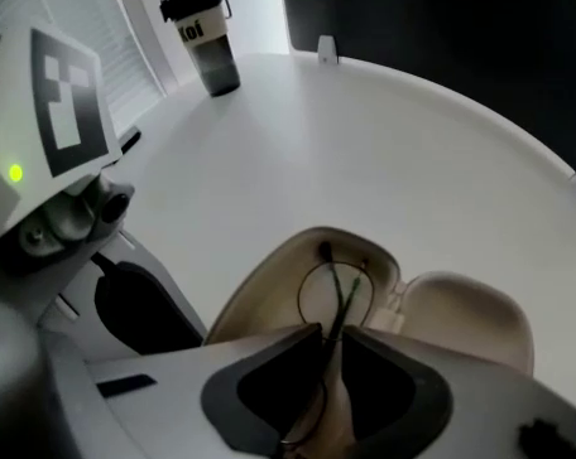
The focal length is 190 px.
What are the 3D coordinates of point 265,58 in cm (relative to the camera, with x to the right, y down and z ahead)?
(-7.8, -42.8, 39.6)

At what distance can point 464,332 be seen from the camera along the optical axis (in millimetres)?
99

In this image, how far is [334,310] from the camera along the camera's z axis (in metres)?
0.131

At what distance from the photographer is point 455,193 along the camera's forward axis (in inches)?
5.48

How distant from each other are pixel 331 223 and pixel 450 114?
0.847 ft

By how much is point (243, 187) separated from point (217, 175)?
42 mm

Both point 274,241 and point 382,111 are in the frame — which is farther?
point 382,111

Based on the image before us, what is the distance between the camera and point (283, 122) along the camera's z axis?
0.779 feet

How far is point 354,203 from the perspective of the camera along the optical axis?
16.1 cm

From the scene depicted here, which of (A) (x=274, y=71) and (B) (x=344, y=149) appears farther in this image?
(A) (x=274, y=71)

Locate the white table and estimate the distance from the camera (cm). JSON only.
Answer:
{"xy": [432, 159], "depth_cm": 16.2}

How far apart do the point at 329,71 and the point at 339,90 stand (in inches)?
3.53

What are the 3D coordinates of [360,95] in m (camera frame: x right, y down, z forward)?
(0.100, -0.207, 0.239)

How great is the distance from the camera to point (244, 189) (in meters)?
0.197

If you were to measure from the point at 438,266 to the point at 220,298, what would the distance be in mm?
178

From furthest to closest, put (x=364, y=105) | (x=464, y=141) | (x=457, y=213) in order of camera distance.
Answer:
1. (x=364, y=105)
2. (x=464, y=141)
3. (x=457, y=213)

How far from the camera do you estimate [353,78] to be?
0.880 feet

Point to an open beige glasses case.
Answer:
[259,275]

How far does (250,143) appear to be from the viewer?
0.231m
